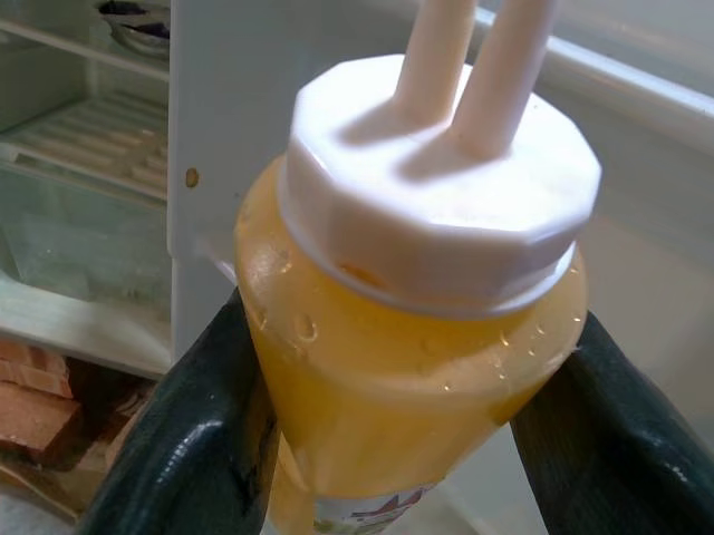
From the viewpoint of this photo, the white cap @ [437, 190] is 5.5 cm away.
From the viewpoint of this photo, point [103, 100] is 72.8 cm away.
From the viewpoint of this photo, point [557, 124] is 6.5 cm away.
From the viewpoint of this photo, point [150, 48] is 50.0 cm away.
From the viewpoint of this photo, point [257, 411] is 6.4 cm away.
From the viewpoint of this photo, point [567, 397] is 6.4 cm away.
